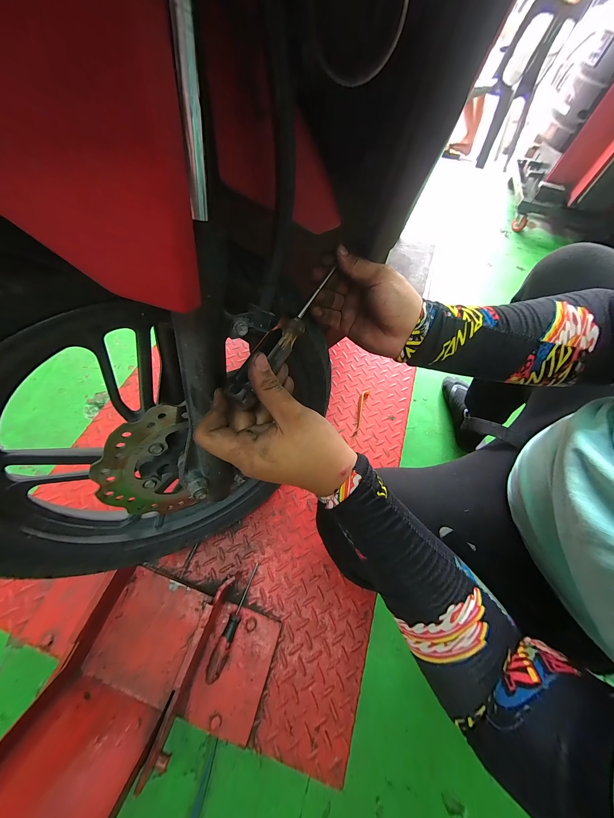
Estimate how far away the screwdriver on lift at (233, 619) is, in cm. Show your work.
Endpoints: (256, 563), (210, 684)
Real size ≈ 22.1 cm
Size in the image = sqrt((256 - 210)^2 + (684 - 563)^2) = 129 px
Focal length ≈ 260 px
Depth = focal length * real size / size in the image = 260 * 22.1 / 129 = 44.5 cm
